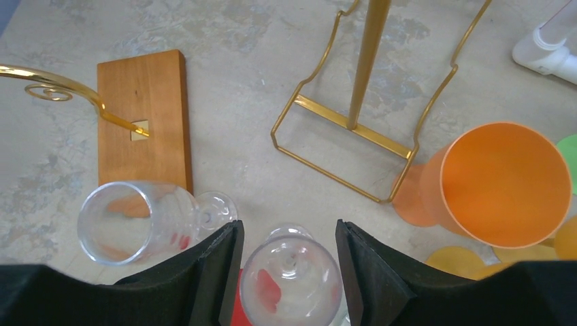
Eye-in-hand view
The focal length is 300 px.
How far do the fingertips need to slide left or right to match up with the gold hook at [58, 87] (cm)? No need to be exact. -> Roughly 19 centimetres left.
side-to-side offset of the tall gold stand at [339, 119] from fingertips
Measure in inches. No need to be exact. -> That's 2 inches right.
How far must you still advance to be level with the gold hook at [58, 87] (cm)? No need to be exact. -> Roughly 13 centimetres.
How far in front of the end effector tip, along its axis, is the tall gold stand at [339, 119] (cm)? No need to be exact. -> Something like 18 centimetres.
